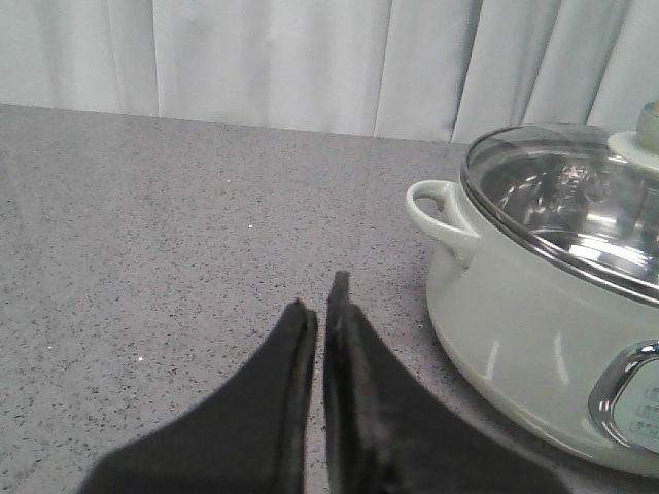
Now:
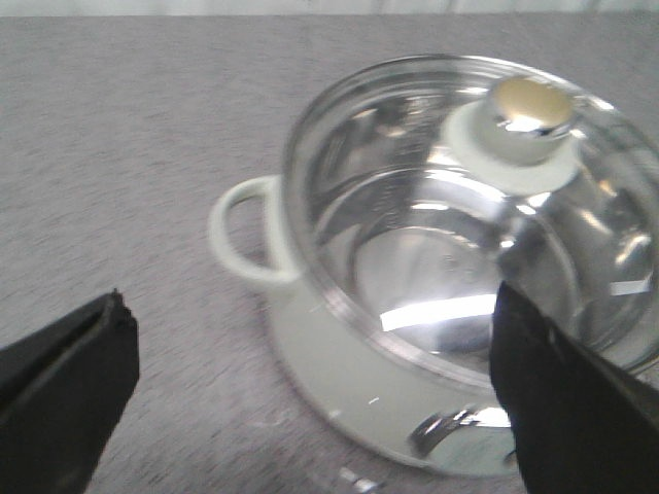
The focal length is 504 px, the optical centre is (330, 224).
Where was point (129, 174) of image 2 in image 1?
[301, 221]
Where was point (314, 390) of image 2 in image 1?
[480, 363]
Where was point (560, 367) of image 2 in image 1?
on the gripper
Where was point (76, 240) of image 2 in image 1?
[258, 255]
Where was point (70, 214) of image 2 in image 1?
[254, 239]
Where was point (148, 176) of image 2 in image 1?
[316, 224]
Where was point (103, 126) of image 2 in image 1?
[282, 190]
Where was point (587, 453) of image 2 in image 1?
on the gripper
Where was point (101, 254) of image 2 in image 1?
[277, 267]
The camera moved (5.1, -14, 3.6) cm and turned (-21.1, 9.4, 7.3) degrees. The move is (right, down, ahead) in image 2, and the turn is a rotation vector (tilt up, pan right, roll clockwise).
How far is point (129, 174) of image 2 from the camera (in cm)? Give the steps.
Match in image 1: (301, 221)
Lens distortion: small
With the camera's turn undone = (301, 221) rotated by (21.1, -9.4, -7.3) degrees = (198, 34)
Parallax in y = 34 - 174 = -140 px
Pixels from centre = 34 - 224 = -190 px
Depth = (focal length * move down - pixels from centre * move ahead) / parallax = (504 * (-14) - (-190) * 3.6) / (-140) = (-7056 - (-684)) / (-140) = -6372 / (-140) = 45.5 cm
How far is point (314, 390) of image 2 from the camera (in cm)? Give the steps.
Match in image 1: (480, 363)
Lens distortion: small
With the camera's turn undone = (480, 363) rotated by (21.1, -9.4, -7.3) degrees = (394, 159)
Parallax in y = 159 - 390 = -231 px
Pixels from centre = 159 - 224 = -65 px
Depth = (focal length * move down - pixels from centre * move ahead) / parallax = (504 * (-14) - (-65) * 3.6) / (-231) = (-7056 - (-234)) / (-231) = -6822 / (-231) = 29.5 cm
